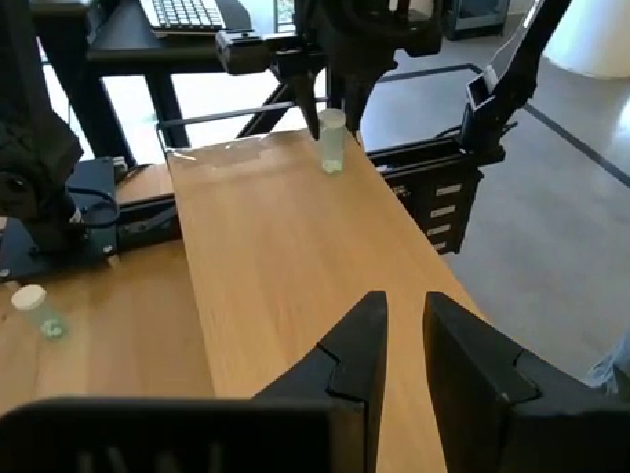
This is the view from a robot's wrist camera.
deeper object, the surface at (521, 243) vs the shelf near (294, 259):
the surface at (521, 243)
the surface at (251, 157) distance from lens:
48.2 centimeters
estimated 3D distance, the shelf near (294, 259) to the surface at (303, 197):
7.9 centimeters
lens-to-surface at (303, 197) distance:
43.1 centimeters
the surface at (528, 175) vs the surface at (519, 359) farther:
the surface at (528, 175)
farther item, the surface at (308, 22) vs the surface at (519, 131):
the surface at (519, 131)
